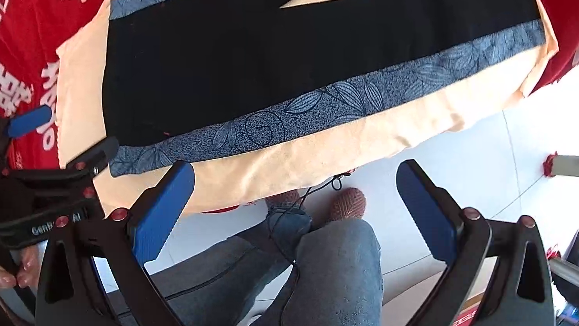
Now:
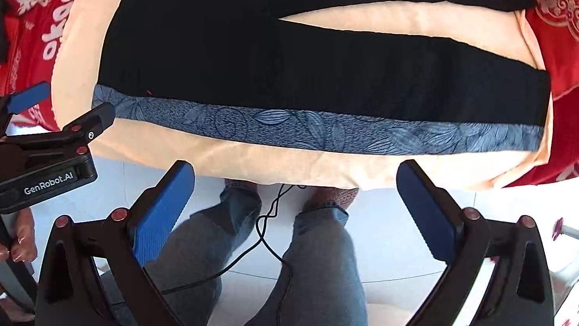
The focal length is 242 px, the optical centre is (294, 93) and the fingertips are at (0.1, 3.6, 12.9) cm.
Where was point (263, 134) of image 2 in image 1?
[302, 125]
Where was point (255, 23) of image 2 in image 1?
[251, 26]
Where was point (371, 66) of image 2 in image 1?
[374, 21]
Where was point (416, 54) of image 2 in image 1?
out of view
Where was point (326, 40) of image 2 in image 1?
[326, 14]
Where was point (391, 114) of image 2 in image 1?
[411, 56]
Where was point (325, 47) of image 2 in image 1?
[327, 20]
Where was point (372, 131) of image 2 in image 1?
[402, 78]
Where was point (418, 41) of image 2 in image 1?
out of view
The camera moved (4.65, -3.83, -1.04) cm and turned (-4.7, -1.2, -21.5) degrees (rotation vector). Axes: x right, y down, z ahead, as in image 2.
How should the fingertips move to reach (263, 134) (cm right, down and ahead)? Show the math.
In image 1: (302, 125)
Lens distortion: small
With the camera's turn undone = (302, 125) rotated by (4.7, 1.2, 21.5) degrees = (298, 107)
Parallax in x = 298 − 263 = 35 px
Pixels from centre = 298 − 294 = 4 px
Depth = (focal length × move right − pixels from centre × move ahead) / parallax = (242 × 4.65 − 4 × (-1.04)) / 35 = (1125.3 − (-4.16)) / 35 = 1129.46 / 35 = 32.3 cm
Right of the camera = (x − centre x) × depth / focal length = (263 − 294) × 32.3 / 242 = -4.1 cm
Down from the camera = (y − centre y) × depth / focal length = (134 − 93) × 32.3 / 242 = 5.5 cm
From the fingertips = (right, down, depth) − fingertips = (-4.1, 5.5, 32.3) − (0.1, 3.6, 12.9) = (-4.2, 1.9, 19.4) cm
Is that point where the fingertips would close? no
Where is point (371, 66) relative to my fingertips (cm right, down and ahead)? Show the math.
In image 1: (374, 21)
Lens distortion: too large to triangulate
Estimated depth ≈ 30.4 cm
Right of the camera ≈ 10.0 cm
Down from the camera ≈ -3.5 cm
From the fingertips = (right, down, depth) − fingertips = (10.0, -3.5, 30.4) − (0.1, 3.6, 12.9) = (9.9, -7.1, 17.5) cm
Is that point where the fingertips would close? no
